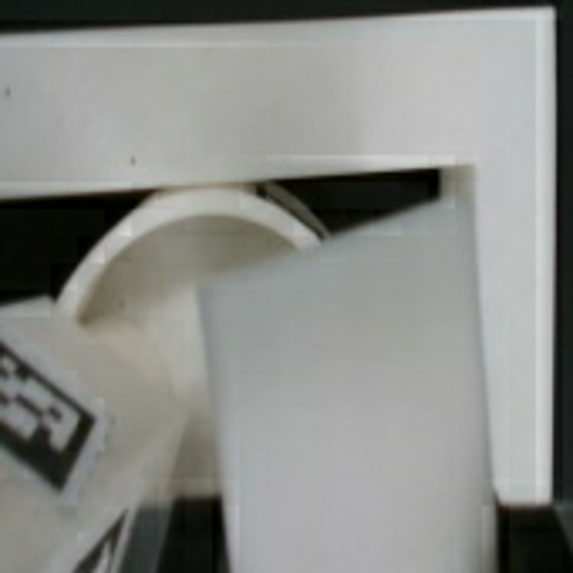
[request] Is point <493, 544> or point <365, 119> the nearer one?
[A] point <493, 544>
[B] point <365, 119>
[reply] A
[request] What's the camera's distance to point <318, 409>?
[A] 37 mm
[B] 81 mm
[C] 17 mm
[D] 8 mm
[reply] B
[request] Roughly how far is point <183, 406> from point <493, 544> in the actual scene?
[A] 174 mm
[B] 93 mm
[reply] B
[request] which is deeper point <183, 406> or point <35, 547>
[A] point <35, 547>
[B] point <183, 406>
[reply] B
[request] What's the range from the camera to point <267, 143>?
[A] 60 mm
[B] 123 mm
[reply] B
